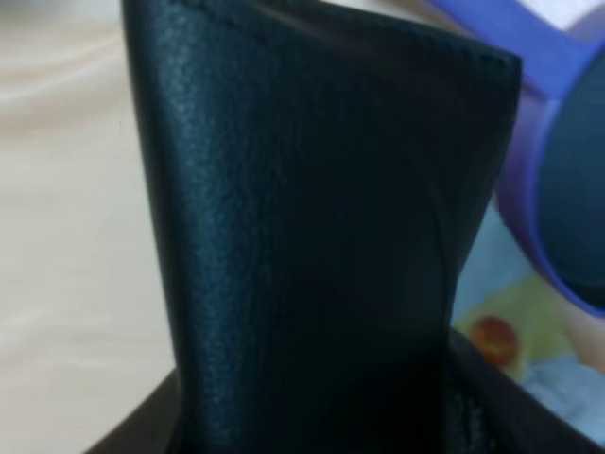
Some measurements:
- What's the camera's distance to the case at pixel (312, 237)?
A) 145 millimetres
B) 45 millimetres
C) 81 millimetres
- C
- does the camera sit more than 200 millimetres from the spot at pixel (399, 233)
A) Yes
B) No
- B
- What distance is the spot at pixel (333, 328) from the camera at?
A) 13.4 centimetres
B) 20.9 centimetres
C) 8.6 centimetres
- C
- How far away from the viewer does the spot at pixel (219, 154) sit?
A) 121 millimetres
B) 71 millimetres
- B
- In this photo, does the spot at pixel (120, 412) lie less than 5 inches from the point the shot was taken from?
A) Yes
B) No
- B
